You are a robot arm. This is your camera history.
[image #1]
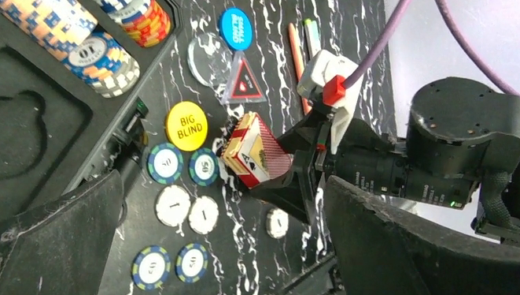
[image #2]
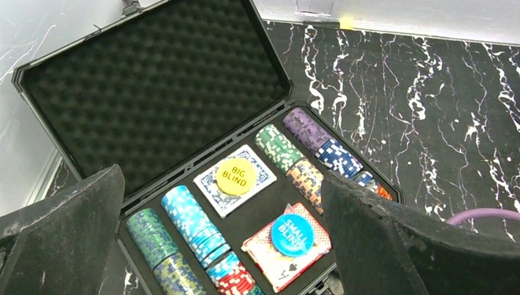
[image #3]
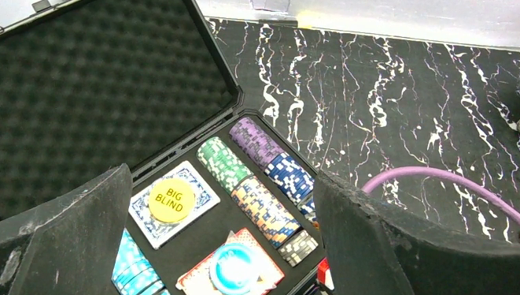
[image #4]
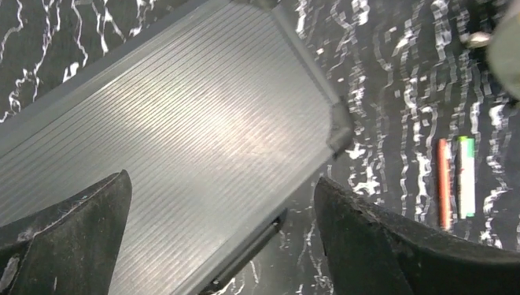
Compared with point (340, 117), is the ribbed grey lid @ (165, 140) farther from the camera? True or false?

False

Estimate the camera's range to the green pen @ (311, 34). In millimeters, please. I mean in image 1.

518

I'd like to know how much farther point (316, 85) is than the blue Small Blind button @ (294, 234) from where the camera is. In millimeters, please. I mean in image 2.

211

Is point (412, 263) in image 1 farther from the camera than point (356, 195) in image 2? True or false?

False

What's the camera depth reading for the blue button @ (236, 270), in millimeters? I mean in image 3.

339

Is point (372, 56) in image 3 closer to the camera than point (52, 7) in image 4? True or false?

False

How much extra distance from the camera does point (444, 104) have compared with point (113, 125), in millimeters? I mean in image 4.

303

